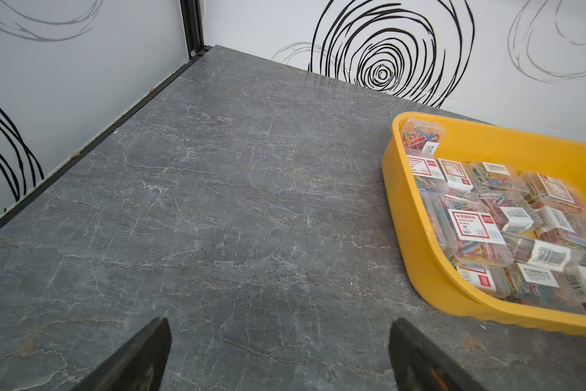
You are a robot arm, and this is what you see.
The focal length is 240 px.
[INFO] the yellow box at 457,293 z distance from camera: 20 centimeters
[INFO] fingertip-to-yellow box at 457,293 lateral offset: Right 15 centimeters
